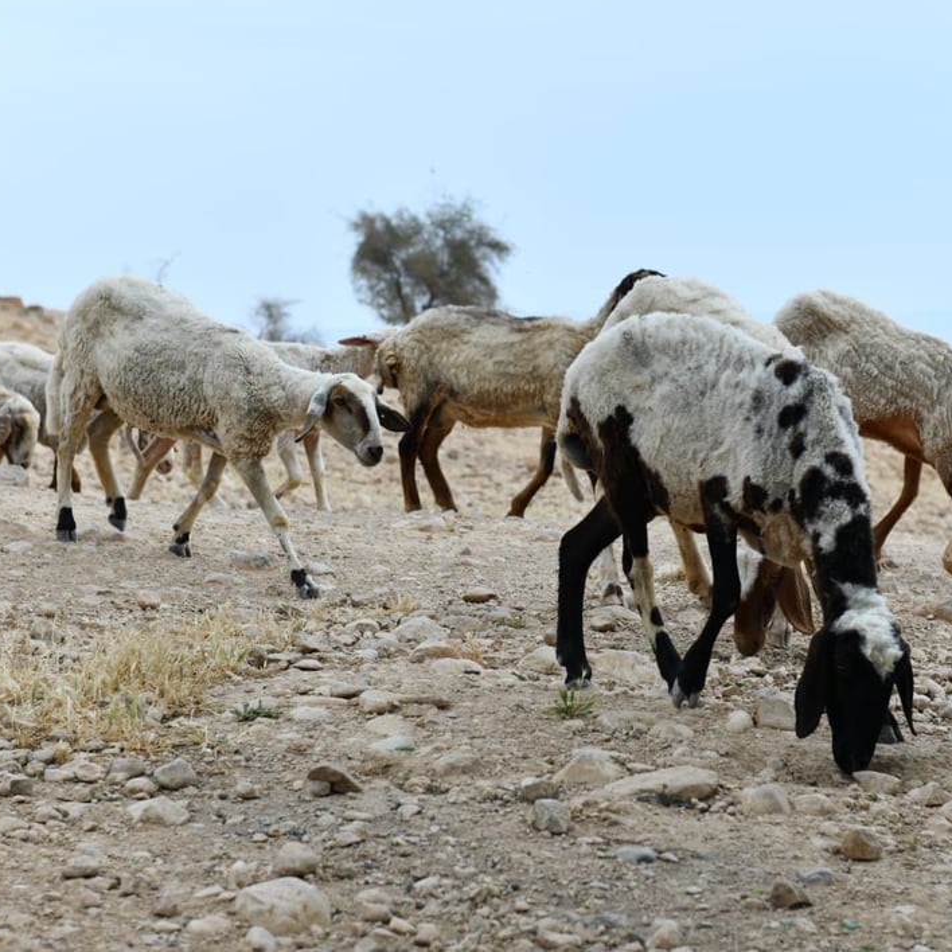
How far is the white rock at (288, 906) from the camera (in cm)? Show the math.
Edges: (238, 917), (327, 897)
Actual span: about 27.3 cm
Apparent span = sqrt((327 - 238)^2 + (917 - 897)^2) = 91 px
Focal length: about 1690 px
Distance from the camera = focal length * actual span / apparent span = 1690 * 27.3 / 91 = 507.0 cm
